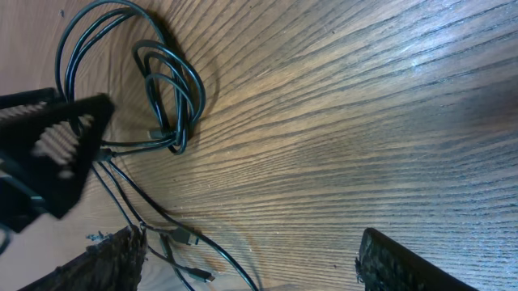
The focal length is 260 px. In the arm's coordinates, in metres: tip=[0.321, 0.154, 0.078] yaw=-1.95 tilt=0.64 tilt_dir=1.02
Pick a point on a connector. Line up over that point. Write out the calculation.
Connector: at (200, 275)
Where the gripper would land: (341, 164)
Gap right in the picture ≈ -0.144 m
Gap up in the picture ≈ -0.175 m
Picture right, in the arm's axes = (cos(yaw), sin(yaw)) = (cos(-1.95), sin(-1.95)) = (-0.370, -0.929)
Picture up, in the arm's axes = (-sin(yaw), cos(yaw)) = (0.929, -0.370)
Move = gap right × picture right + gap up × picture up = -0.144 × (-0.370, -0.929) + (-0.175) × (0.929, -0.370) = (-0.109, 0.199) m
Target = tip + move = (0.321, 0.154) + (-0.109, 0.199) = (0.212, 0.353) m
Length of the move = √((-0.109)² + 0.199²) = 0.227 m
Lined up before the move (within 0.02 m)? 0.227 ≥ 0.02, so no
